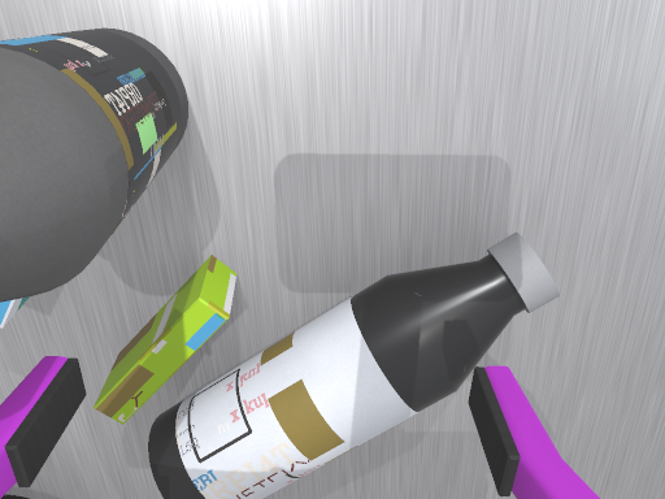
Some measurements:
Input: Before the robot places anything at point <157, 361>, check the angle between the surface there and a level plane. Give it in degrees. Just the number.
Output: 0
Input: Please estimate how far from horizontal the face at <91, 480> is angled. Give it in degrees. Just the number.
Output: 0
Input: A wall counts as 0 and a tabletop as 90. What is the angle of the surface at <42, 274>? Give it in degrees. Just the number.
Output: 24
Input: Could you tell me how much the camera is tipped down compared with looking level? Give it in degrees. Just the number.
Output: 64
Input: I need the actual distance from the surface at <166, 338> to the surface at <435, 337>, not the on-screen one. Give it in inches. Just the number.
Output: 4
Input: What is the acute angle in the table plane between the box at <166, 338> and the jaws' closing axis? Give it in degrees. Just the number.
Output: 48
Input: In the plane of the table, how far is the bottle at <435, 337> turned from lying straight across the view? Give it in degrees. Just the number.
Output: 33
